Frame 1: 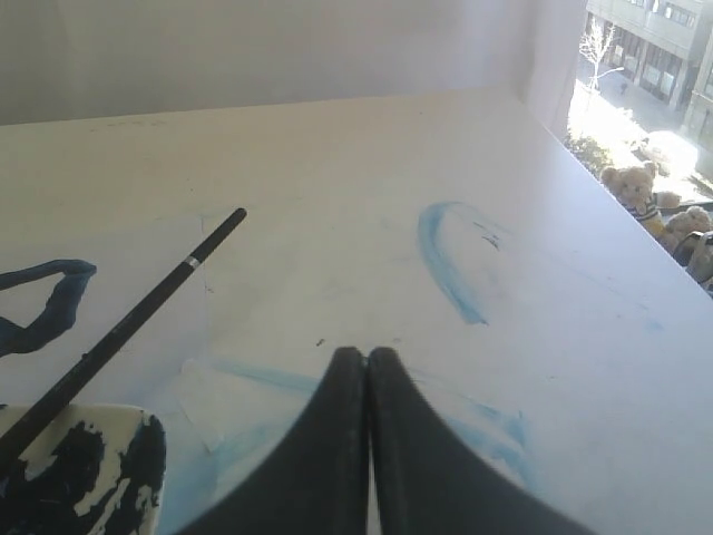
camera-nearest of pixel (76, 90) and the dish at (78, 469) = The dish at (78, 469)
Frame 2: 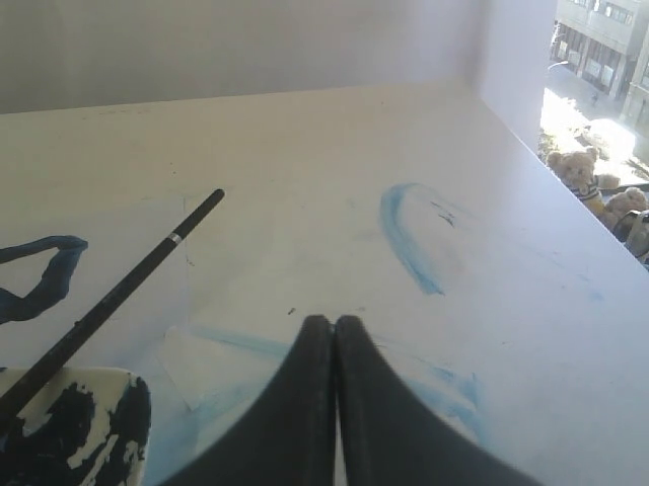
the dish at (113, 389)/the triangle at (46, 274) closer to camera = The dish
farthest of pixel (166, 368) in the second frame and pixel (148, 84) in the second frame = Pixel (148, 84) in the second frame
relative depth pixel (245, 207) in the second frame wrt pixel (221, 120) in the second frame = -165 mm
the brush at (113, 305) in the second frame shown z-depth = 317 mm
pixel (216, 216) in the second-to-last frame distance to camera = 479 mm
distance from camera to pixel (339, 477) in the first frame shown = 73 mm
